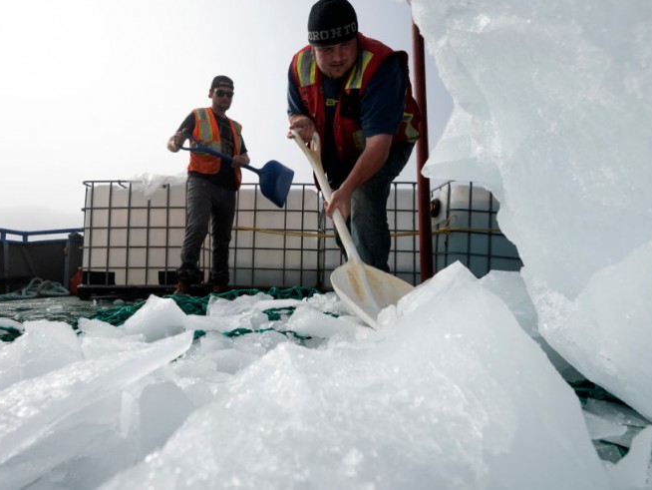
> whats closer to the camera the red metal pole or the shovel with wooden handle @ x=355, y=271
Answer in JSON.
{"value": "shovel with wooden handle"}
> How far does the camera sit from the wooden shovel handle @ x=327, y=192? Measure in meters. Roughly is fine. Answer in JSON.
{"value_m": 2.1}
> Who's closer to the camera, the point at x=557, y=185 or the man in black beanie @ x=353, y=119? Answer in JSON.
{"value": "point at x=557, y=185"}
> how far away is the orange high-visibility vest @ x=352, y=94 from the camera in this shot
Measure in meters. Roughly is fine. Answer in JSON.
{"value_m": 2.2}
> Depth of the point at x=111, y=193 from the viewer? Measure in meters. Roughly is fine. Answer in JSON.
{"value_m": 4.1}
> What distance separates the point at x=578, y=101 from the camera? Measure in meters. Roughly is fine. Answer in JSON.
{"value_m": 0.8}
